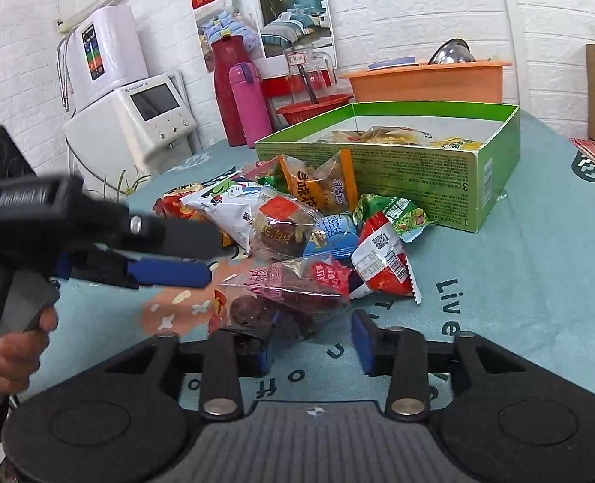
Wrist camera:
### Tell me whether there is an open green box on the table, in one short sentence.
Yes, an open green box is on the table.

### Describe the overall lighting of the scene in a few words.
Bright and fairly even

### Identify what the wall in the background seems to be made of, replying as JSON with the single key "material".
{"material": "white-painted brick"}

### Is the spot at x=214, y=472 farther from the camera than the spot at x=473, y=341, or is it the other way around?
the spot at x=473, y=341

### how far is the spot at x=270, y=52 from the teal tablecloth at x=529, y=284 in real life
approximately 79 cm

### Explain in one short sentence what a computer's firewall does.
A firewall monitors network traffic and blocks connections that break its security rules.

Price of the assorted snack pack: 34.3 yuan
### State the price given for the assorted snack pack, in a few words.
34.3 yuan

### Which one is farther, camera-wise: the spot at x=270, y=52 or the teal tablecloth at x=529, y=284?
the spot at x=270, y=52

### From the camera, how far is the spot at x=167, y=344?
approximately 8 cm

